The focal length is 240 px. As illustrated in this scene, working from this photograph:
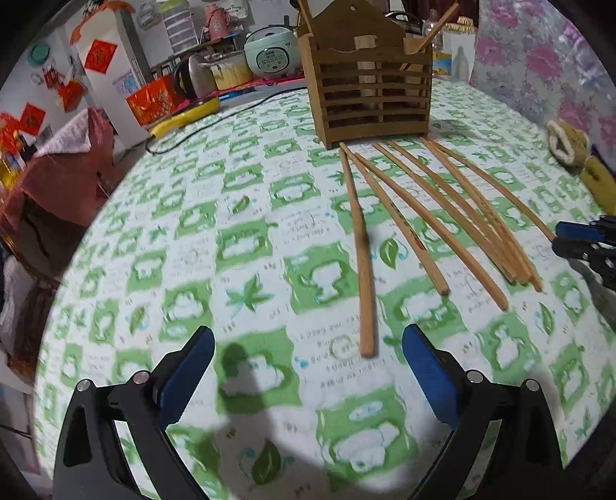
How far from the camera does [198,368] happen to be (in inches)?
3.54

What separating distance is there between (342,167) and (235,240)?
12.5 cm

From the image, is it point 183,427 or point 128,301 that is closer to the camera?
point 183,427

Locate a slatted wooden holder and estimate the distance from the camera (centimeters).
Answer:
(368, 83), 19.4 centimeters

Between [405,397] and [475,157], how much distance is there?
0.272m

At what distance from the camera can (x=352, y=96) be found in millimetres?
206

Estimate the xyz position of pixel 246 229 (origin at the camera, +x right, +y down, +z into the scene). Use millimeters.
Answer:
(-49, -26, 179)

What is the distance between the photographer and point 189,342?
91 mm

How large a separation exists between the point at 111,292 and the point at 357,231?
22.0 cm

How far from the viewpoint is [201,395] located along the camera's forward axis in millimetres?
104

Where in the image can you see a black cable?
(213, 123)

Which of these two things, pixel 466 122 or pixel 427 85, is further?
pixel 466 122

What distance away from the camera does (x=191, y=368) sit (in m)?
0.083

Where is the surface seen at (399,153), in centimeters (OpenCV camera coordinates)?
(9.8, -11.8, 22.6)

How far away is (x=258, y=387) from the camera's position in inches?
4.14

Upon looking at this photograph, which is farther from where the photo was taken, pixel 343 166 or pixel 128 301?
pixel 343 166

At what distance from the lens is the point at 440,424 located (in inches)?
3.15

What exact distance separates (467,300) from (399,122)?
0.222 metres

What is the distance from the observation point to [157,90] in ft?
3.792
